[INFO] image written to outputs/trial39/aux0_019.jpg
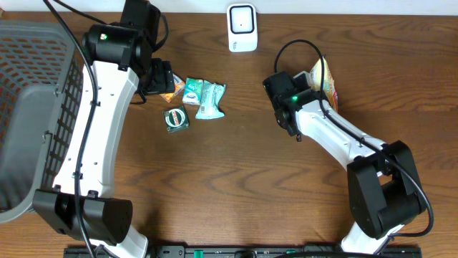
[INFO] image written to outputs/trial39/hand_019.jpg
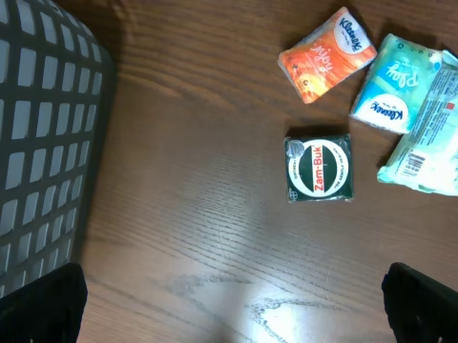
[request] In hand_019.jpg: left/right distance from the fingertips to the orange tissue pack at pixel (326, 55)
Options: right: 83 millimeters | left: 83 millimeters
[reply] right: 83 millimeters
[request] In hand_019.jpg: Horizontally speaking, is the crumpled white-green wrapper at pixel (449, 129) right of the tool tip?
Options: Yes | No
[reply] Yes
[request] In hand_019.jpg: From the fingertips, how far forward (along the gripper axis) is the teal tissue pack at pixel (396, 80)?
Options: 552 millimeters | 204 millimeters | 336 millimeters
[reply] 204 millimeters
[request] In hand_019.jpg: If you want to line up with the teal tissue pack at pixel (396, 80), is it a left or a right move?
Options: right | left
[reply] right
